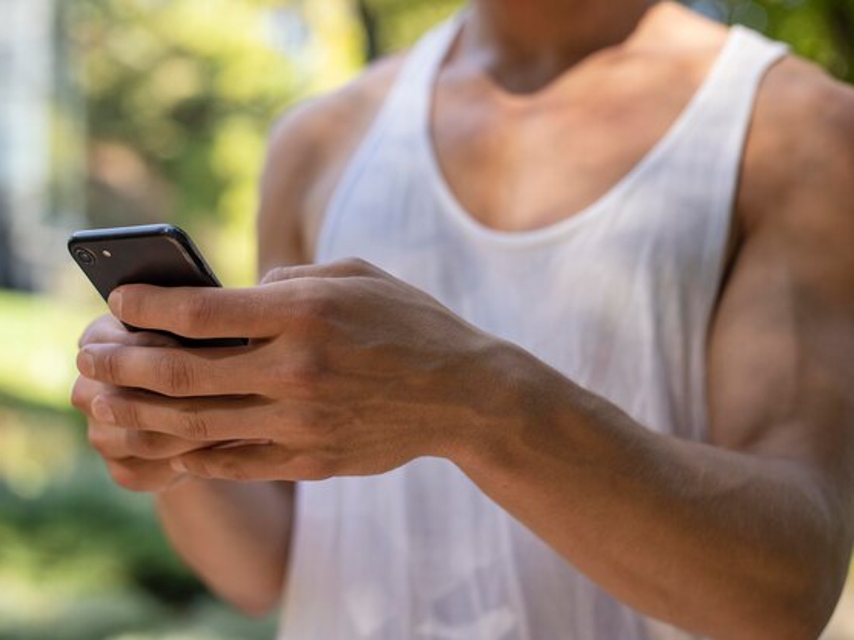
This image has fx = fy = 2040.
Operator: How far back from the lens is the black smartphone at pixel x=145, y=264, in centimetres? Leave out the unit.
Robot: 81.5
